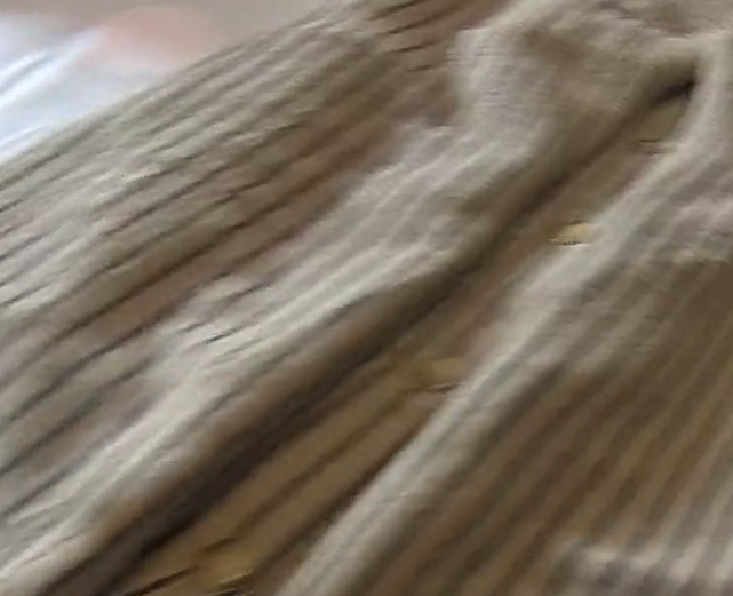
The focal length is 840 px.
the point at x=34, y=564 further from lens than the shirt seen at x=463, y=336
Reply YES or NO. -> NO
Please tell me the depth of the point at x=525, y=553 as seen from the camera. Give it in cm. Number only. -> 23.0
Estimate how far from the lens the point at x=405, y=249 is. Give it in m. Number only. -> 0.295
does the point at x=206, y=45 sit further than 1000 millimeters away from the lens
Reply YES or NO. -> NO
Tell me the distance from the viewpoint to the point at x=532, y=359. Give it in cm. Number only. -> 26.3
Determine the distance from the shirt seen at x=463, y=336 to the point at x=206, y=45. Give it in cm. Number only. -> 21.8
